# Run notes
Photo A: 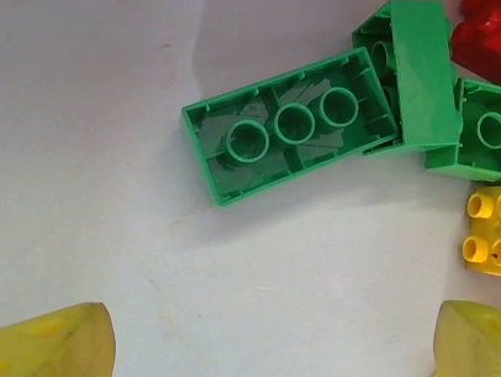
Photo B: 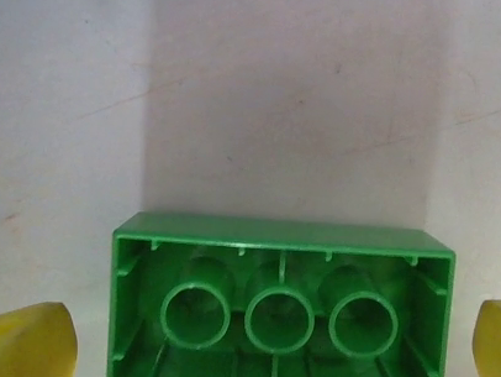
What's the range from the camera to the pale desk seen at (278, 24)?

10.6cm

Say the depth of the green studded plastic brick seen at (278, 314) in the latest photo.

10.4cm

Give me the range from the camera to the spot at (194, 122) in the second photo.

11.0cm

